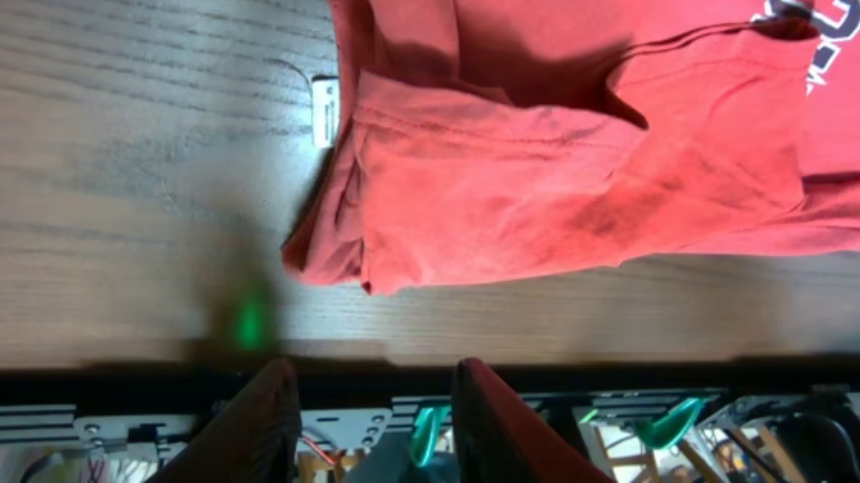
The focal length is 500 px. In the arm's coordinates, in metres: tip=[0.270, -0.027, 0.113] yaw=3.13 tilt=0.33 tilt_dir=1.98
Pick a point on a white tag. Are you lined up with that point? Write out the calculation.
White tag: pixel (327, 83)
Spot straight below the gripper: (327, 68)
Gap right in the picture: about 0.000 m
Gap up in the picture: about -0.006 m
Picture right, in the arm's axes = (cos(yaw), sin(yaw)) = (cos(3.13), sin(3.13)) = (-1.000, 0.012)
Picture up, in the arm's axes = (-sin(yaw), cos(yaw)) = (-0.012, -1.000)
Move = gap right * picture right + gap up * picture up = 0.000 * (-1.000, 0.012) + (-0.006) * (-0.012, -1.000) = (0.000, 0.006) m
New position = tip + move = (0.270, -0.027) + (0.000, 0.006) = (0.270, -0.021) m
Distance to move = sqrt(0.000^2 + 0.006^2) = 0.006 m
Lined up (within 0.02 m)? 0.006 < 0.02, so yes
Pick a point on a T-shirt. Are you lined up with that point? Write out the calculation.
T-shirt: pixel (603, 92)
Spot straight below the gripper: (327, 68)
Gap right in the picture: about 0.105 m
Gap up in the picture: about -0.008 m
Picture right, in the arm's axes = (cos(yaw), sin(yaw)) = (cos(3.13), sin(3.13)) = (-1.000, 0.012)
Picture up, in the arm's axes = (-sin(yaw), cos(yaw)) = (-0.012, -1.000)
Move = gap right * picture right + gap up * picture up = 0.105 * (-1.000, 0.012) + (-0.008) * (-0.012, -1.000) = (-0.105, 0.009) m
New position = tip + move = (0.270, -0.027) + (-0.105, 0.009) = (0.165, -0.018) m
Distance to move = sqrt((-0.105)^2 + 0.009^2) = 0.105 m
Lined up (within 0.02 m)? 0.105 >= 0.02, so no
